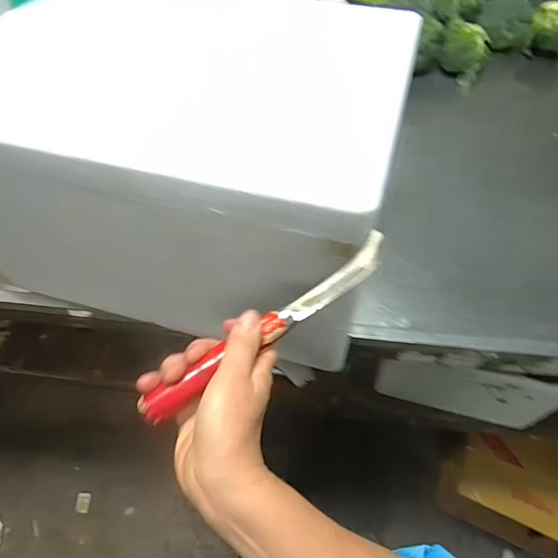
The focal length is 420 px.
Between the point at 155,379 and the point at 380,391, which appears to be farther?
the point at 380,391

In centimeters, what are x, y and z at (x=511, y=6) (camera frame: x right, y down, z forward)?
(57.2, -67.1, 102.9)

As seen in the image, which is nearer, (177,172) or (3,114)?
(3,114)

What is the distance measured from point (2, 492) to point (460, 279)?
4.602 feet

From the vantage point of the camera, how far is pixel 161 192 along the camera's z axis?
754 millimetres

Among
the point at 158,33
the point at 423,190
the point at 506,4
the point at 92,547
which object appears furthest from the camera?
the point at 92,547

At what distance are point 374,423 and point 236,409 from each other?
1106 mm

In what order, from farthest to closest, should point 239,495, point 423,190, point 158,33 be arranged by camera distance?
point 423,190, point 158,33, point 239,495

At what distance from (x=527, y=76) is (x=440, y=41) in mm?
318

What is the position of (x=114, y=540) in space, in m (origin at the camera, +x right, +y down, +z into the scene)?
(-0.463, 0.738, 1.176)

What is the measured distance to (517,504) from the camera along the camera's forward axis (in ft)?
3.458

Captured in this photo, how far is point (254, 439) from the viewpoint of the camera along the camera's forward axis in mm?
261

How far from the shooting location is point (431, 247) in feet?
2.489

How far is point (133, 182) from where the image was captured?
2.400 feet

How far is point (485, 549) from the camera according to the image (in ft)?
3.911

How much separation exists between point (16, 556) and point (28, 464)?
0.238 metres

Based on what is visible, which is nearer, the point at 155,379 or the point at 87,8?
the point at 155,379

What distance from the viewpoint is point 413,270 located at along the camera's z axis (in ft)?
2.448

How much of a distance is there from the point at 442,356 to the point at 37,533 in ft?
4.096

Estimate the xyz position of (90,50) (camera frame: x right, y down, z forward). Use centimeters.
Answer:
(-30.1, -36.6, 66.7)

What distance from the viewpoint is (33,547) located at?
1.173 m

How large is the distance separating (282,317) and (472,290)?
0.495 m

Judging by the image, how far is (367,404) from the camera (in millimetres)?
954
